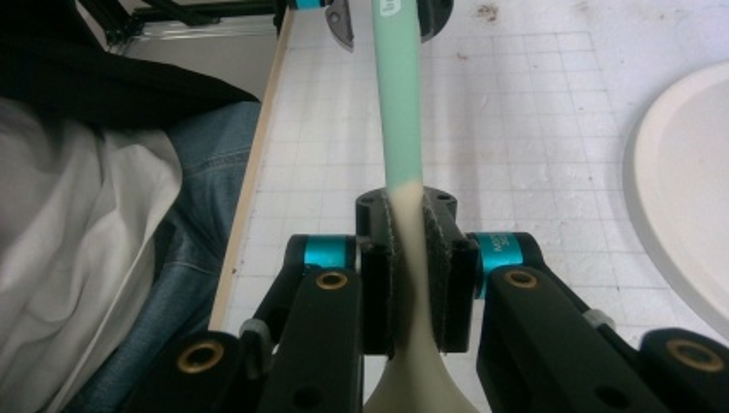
Input: The point at <7, 119> or the point at <679, 109>: which one is farther away from the camera?
Output: point at <7, 119>
Input: Looking at this photo, what's the depth of the point at <423, 71>? In cm, please. Leave out the unit.
Output: 28.4
Input: Which is nearer to the camera, would you say: the point at <19, 269> or the point at <231, 93>?
Output: point at <19, 269>
Input: depth from camera for the point at <176, 284>
In cm, please. Leave out the unit.
Output: 30.2
Input: The point at <423, 71> and the point at <231, 93>: distance? In cm, please. Leave out the unit.
Output: 22.4
Input: I'd like the distance from the camera to the point at <557, 310>. In cm, please. Leave out the unit.
Output: 6.0
